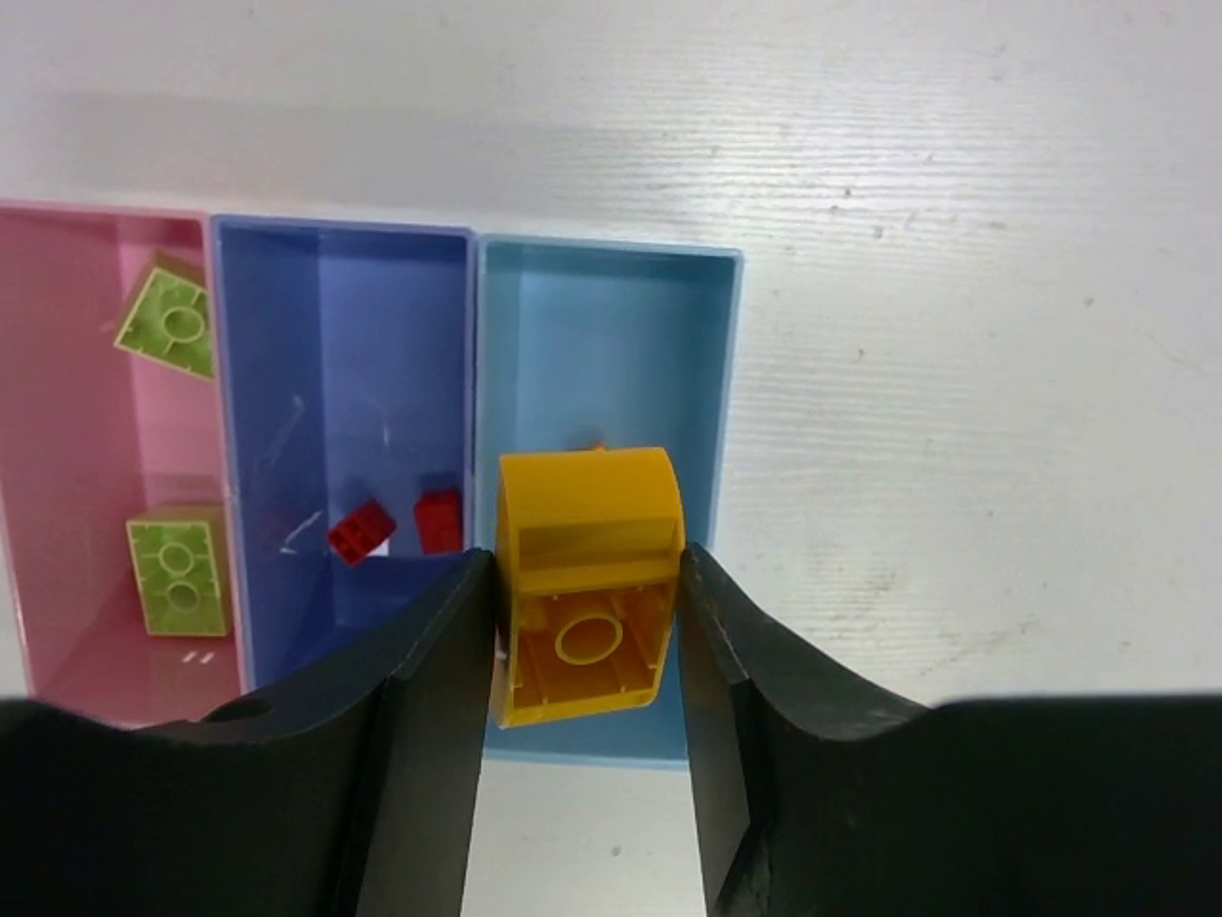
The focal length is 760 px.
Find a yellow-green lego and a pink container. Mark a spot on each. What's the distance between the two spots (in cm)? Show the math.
Yellow-green lego: pixel (180, 562), depth ≈ 28.6 cm
Pink container: pixel (107, 430), depth ≈ 27.7 cm
Gap across the image ≈ 5.5 cm
Depth gap = 28.6 - 27.7 = 0.9 cm
Distance = √(gap across the image² + depth gap²) = √(5.5² + 0.9²) = 5.6 cm
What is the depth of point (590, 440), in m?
0.294
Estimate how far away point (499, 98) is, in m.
0.265
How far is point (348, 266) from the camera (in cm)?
27.7
